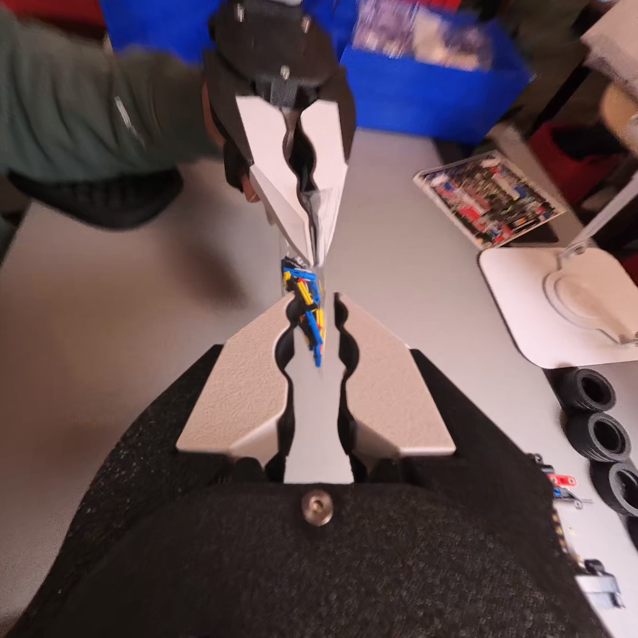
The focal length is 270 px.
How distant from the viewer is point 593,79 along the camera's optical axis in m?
2.640

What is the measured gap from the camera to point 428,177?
1.389 feet

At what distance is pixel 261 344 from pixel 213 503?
52mm

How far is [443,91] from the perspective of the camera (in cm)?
39.9

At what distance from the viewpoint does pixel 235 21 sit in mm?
156

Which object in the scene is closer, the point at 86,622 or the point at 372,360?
the point at 86,622

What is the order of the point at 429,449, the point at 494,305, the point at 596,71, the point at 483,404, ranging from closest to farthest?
the point at 429,449 → the point at 483,404 → the point at 494,305 → the point at 596,71

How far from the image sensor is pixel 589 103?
7.919 feet

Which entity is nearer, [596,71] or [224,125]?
[224,125]

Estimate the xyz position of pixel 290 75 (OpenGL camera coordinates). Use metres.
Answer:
(-0.017, 0.146, -0.161)

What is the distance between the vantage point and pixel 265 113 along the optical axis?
156 mm

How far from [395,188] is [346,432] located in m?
0.412

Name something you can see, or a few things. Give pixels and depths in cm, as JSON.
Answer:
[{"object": "blue bin", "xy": [431, 86], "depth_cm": 39.2}, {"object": "colourful printed sheet", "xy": [490, 198], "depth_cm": 42.2}, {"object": "bag", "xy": [312, 328], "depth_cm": 17.7}]

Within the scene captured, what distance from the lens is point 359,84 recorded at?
39.6 centimetres

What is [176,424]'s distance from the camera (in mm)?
68

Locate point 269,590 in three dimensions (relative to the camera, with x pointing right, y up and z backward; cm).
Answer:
(-0.7, -4.1, -4.0)

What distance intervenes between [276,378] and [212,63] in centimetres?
18.4
